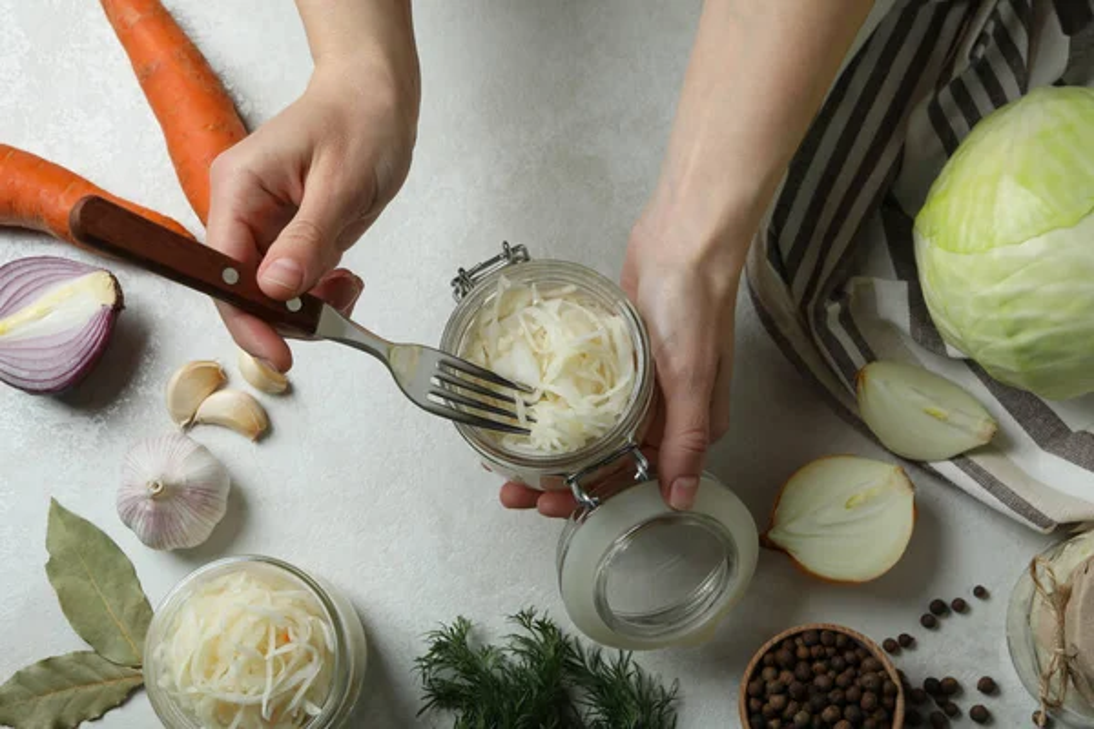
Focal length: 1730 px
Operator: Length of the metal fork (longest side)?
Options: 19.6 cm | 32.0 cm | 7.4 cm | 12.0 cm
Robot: 19.6 cm
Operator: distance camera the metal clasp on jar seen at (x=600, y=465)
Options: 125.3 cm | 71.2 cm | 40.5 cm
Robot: 71.2 cm
